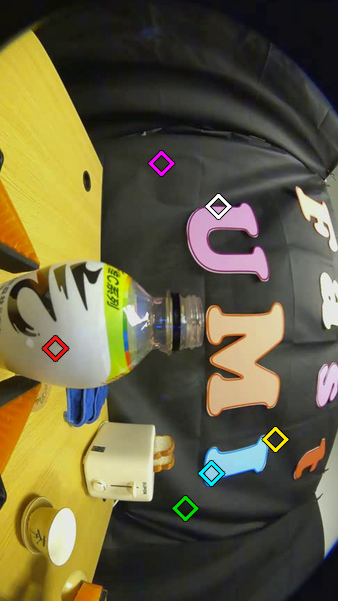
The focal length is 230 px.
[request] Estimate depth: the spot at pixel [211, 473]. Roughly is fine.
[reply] The z-distance from the camera to the spot at pixel [211, 473] is 0.61m.
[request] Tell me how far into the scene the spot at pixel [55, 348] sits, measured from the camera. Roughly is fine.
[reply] The camera sees the spot at pixel [55, 348] at a depth of 0.08m.
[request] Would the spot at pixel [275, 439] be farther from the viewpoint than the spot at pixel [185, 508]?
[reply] yes
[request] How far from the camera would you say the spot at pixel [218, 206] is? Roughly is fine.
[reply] Relative to the camera, the spot at pixel [218, 206] sits at a depth of 0.71m.
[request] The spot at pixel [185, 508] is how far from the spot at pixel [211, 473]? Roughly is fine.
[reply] The vector from the spot at pixel [211, 473] to the spot at pixel [185, 508] has a length of 0.19m.
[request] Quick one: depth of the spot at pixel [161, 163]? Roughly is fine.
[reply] The depth of the spot at pixel [161, 163] is 0.68m.
